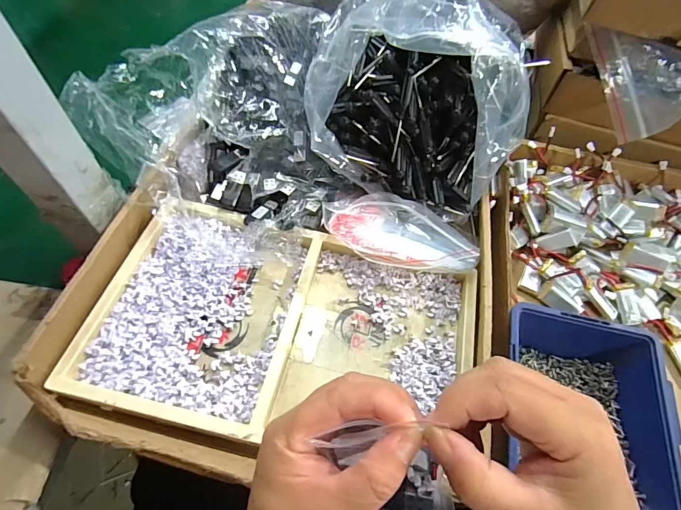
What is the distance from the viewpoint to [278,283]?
0.379 metres

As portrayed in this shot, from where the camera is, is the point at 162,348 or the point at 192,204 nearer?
the point at 162,348

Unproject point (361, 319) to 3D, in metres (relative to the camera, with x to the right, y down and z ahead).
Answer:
(0.020, 0.061, 0.367)

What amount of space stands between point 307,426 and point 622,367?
0.293m

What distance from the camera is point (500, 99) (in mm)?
368

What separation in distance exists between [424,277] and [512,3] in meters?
0.385

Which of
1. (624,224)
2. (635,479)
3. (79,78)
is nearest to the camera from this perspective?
(635,479)

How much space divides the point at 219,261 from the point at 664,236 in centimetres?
47.6

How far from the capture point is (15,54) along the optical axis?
240mm

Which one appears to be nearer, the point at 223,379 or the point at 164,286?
the point at 223,379

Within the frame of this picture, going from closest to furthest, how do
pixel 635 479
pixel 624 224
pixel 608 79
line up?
pixel 635 479, pixel 608 79, pixel 624 224

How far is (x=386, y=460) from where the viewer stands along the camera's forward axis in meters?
0.171

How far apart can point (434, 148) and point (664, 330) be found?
11.36 inches

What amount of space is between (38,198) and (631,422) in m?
0.508

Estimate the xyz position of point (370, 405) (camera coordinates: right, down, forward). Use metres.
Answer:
(0.014, 0.070, 0.182)

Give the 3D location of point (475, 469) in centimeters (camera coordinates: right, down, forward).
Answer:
(5.6, 8.8, 15.9)

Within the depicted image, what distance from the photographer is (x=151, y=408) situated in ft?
1.009

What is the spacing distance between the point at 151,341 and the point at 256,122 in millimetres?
209

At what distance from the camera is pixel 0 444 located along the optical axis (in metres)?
0.310

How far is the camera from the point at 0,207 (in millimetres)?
463

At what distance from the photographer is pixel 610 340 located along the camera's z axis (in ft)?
1.095

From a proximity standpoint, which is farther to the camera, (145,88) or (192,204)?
(192,204)

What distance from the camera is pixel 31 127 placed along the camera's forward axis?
265mm
